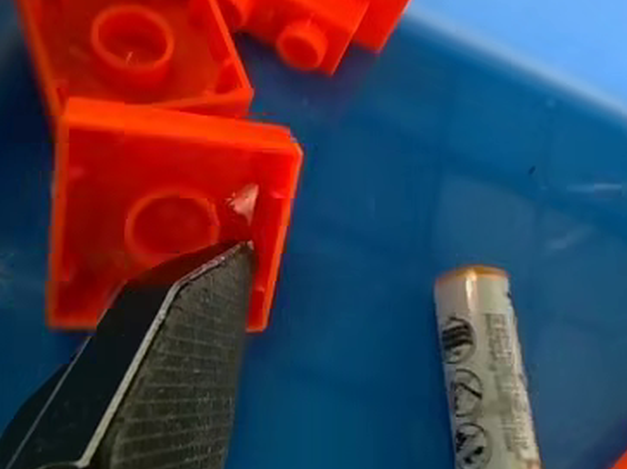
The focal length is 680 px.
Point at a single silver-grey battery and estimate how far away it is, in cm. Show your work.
Location: (491, 416)
Edges: (452, 424), (530, 411)
Apparent span = √((530 − 452)² + (424 − 411)²) = 79 px
Physical span ≈ 1.5 cm
Distance = focal length × physical span / apparent span = 680 × 1.5 / 79 = 12.9 cm
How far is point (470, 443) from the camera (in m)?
0.123
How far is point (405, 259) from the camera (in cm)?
14.1
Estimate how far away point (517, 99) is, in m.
0.172
